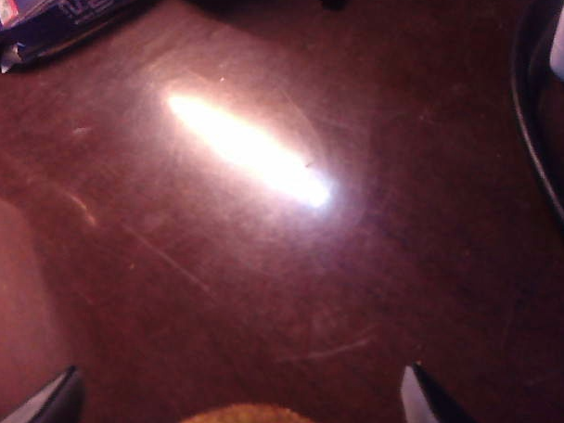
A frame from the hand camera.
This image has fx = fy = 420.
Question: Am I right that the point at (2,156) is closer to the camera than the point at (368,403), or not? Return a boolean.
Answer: false

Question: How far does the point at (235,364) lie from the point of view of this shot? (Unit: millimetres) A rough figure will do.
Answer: About 124 mm from the camera.

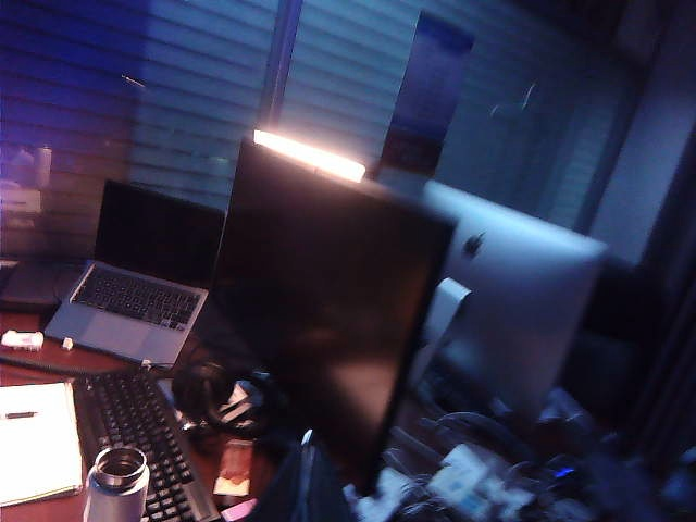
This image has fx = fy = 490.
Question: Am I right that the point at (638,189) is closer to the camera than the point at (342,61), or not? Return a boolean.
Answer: false

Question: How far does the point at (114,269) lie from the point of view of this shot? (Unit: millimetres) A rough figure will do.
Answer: About 1271 mm from the camera.

